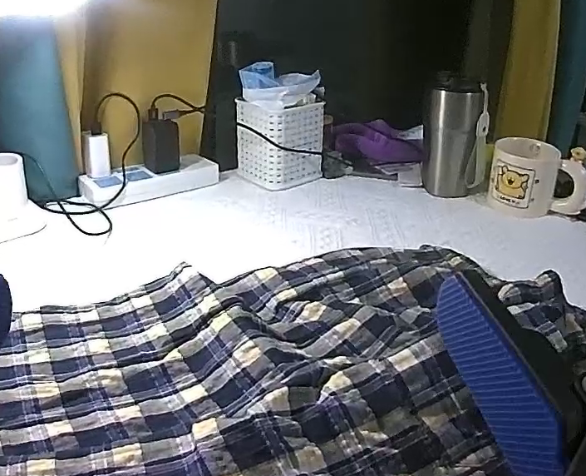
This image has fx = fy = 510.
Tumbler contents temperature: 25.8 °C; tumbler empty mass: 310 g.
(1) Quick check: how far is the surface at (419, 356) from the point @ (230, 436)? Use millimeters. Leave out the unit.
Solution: 133
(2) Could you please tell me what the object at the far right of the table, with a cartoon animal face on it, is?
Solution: It is a light-coloured mug with a handle.
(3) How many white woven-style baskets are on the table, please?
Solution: There is one white basket on the table.
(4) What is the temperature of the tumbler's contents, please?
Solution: The tumbler's contents are at 25.8 °C.
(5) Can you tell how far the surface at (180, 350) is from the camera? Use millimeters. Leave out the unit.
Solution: 381
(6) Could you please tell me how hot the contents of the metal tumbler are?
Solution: Sorry, I can't tell from the photo.
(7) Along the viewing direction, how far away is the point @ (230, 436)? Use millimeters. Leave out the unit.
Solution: 268
